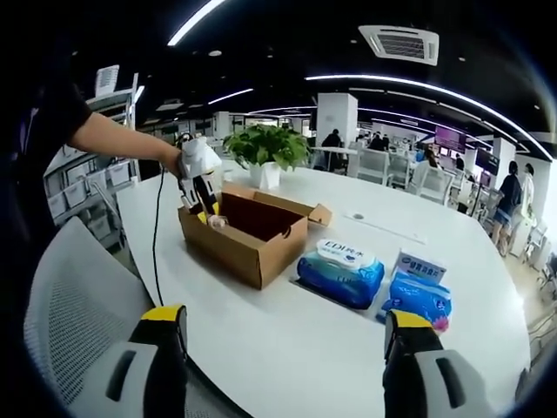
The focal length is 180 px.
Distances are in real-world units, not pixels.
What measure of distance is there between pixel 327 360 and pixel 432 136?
7375 mm

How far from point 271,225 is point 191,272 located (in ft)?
0.718

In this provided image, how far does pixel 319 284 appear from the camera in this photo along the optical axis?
30.5 cm

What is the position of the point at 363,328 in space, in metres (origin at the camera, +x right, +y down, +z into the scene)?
(0.120, 0.163, 0.237)

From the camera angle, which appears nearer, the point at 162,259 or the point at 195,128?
the point at 162,259

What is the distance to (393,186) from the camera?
262.5 centimetres

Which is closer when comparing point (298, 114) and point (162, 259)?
point (162, 259)

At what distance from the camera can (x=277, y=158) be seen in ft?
2.345

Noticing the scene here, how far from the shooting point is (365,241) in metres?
0.458

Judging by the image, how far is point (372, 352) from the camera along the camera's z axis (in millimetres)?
197

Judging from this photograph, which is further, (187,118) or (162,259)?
(187,118)

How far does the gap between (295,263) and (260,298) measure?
115 millimetres

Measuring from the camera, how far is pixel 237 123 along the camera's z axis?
533.1 cm

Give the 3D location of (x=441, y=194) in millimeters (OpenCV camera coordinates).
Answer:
(1959, -381, 1686)

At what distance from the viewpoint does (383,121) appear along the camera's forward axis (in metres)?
5.141

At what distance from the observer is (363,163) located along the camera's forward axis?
7.726 ft

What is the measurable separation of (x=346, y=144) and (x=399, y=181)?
2.754 metres

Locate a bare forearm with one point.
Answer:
[117,139]
